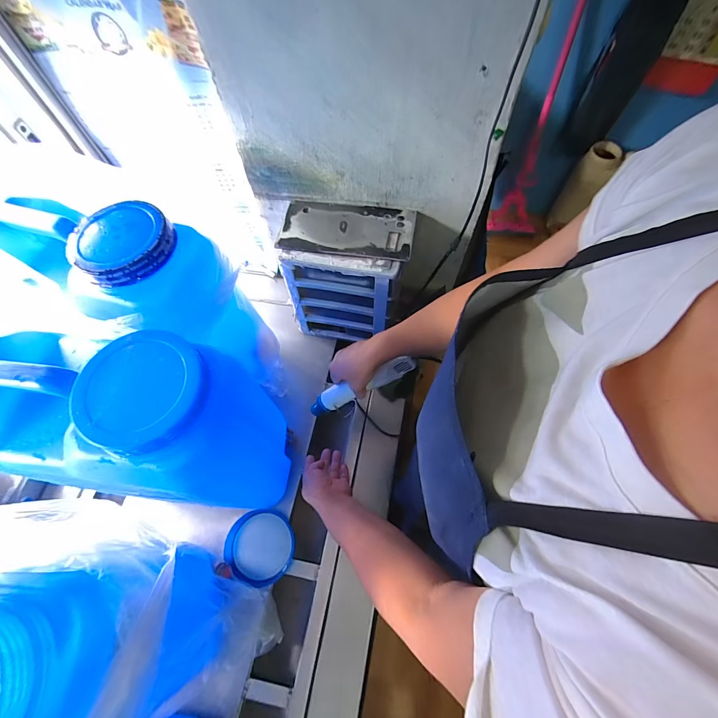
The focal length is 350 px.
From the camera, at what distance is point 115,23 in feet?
1.674

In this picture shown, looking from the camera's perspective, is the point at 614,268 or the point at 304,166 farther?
the point at 304,166

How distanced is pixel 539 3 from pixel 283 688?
96.9 centimetres

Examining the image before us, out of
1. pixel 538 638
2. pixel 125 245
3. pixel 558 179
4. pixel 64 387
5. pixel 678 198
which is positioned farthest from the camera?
pixel 558 179

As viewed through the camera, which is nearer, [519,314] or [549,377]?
[549,377]

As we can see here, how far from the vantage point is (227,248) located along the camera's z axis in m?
0.917

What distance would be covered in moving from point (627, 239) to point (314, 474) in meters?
0.468

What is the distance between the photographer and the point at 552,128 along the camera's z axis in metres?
1.437

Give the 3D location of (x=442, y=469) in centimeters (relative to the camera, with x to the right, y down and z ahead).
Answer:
(6.4, 8.5, 26.9)

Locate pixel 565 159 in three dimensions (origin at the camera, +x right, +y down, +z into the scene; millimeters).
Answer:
(917, -887, 1552)

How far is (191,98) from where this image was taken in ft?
1.897

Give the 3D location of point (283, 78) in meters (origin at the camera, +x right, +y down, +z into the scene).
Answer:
(-0.105, -0.391, 0.487)

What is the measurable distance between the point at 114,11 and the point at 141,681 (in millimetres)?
825

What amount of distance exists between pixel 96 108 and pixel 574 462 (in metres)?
0.909

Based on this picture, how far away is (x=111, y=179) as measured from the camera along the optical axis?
763 mm

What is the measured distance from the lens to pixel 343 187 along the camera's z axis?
0.641 m

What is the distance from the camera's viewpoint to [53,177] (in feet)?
2.412

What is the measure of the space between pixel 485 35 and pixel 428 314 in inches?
13.25

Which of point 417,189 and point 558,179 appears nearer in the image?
point 417,189

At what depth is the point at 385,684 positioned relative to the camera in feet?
3.563

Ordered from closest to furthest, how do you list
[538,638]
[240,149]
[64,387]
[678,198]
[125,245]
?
[538,638] < [678,198] < [64,387] < [125,245] < [240,149]

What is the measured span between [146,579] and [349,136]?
0.642m

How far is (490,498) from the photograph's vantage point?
0.726ft
